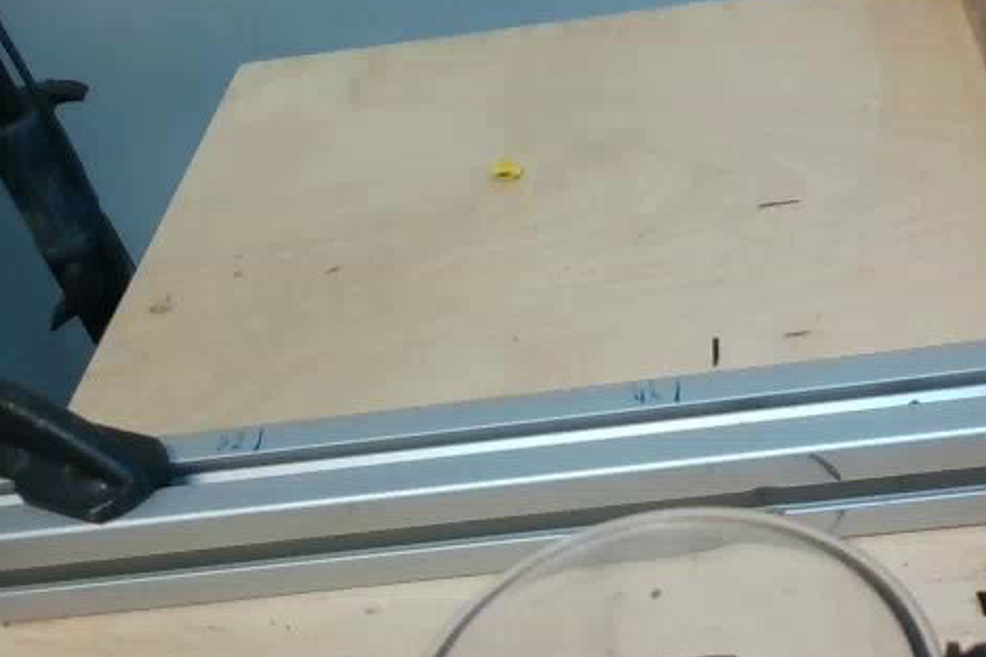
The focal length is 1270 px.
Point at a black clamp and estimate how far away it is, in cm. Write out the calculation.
Location: (47, 449)
Opposite edges: (23, 499), (60, 407)
Size in the image = √((60 - 23)² + (499 - 407)²) = 99 px
Physical size ≈ 2.4 cm
Distance = focal length × physical size / size in the image = 1270 × 2.4 / 99 = 30.8 cm
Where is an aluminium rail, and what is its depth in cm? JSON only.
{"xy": [624, 449], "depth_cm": 28.0}
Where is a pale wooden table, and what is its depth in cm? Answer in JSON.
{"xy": [563, 217], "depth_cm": 39.7}
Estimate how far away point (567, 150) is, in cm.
42.6
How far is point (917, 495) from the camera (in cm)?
28.1
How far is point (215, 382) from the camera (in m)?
0.37
